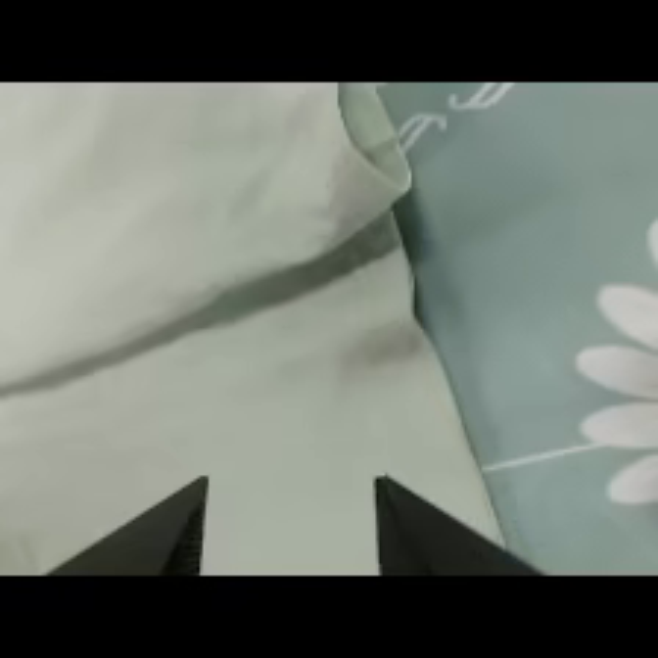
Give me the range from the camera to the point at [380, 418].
266 mm
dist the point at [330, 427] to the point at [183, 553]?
127 mm
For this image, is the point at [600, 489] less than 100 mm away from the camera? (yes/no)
no
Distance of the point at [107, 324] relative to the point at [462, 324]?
178 mm
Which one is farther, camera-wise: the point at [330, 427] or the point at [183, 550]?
the point at [330, 427]
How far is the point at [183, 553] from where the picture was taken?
164 mm
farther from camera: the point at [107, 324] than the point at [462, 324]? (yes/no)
yes
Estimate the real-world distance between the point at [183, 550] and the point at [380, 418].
123 mm
